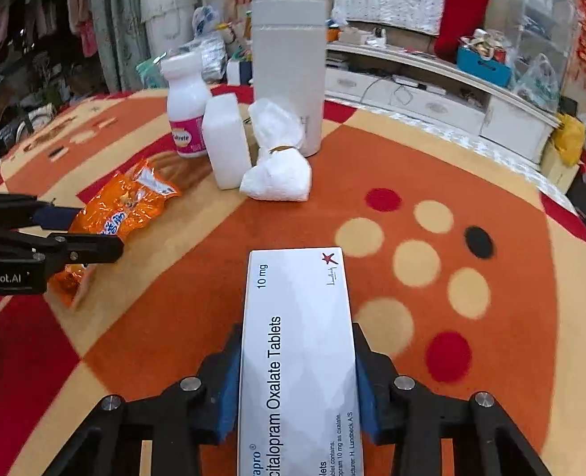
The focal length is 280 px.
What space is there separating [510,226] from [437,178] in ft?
0.268

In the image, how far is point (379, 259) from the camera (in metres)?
0.162

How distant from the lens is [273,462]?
0.214ft

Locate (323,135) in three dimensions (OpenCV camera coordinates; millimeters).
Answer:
(33, -110, 279)

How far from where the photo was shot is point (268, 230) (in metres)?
0.181

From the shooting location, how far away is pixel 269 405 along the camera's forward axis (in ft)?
0.252

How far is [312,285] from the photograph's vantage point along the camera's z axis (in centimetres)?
10.5

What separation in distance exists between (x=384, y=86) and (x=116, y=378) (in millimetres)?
1637

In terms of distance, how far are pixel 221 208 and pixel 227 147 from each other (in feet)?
0.149

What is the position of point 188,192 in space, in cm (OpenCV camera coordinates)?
(-8.6, -3.9, 21.6)

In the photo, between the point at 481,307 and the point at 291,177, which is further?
the point at 291,177

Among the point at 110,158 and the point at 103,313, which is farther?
the point at 110,158

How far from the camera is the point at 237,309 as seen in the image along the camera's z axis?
0.461 ft

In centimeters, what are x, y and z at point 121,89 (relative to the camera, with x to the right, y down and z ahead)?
(-143.1, -129.7, 175.3)

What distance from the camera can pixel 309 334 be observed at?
0.092 m

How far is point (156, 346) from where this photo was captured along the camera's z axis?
12.4 centimetres

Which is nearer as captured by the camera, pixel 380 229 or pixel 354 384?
pixel 354 384

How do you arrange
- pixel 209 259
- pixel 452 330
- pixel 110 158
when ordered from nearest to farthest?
pixel 452 330
pixel 209 259
pixel 110 158

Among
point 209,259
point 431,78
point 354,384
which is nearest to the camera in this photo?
point 354,384

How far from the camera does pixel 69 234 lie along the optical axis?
0.120 m

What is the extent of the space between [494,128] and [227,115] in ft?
5.123

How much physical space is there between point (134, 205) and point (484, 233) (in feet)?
0.878

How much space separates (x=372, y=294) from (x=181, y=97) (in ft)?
0.762
